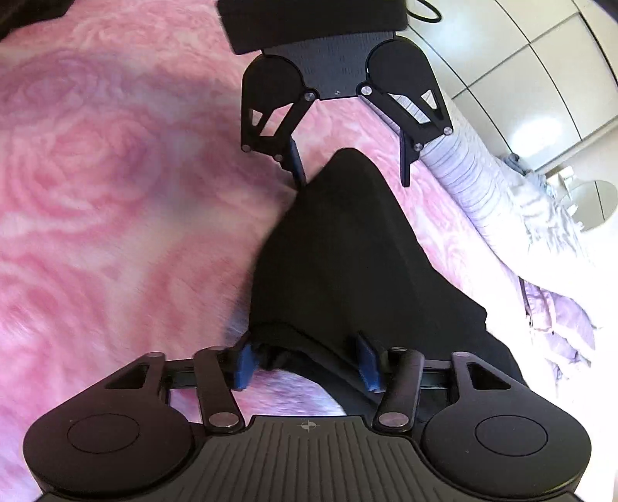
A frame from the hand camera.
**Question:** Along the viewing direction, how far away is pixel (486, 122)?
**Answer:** 1.50 m

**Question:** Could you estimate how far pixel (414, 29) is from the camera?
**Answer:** 1.25 m

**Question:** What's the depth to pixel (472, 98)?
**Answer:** 1.43 m

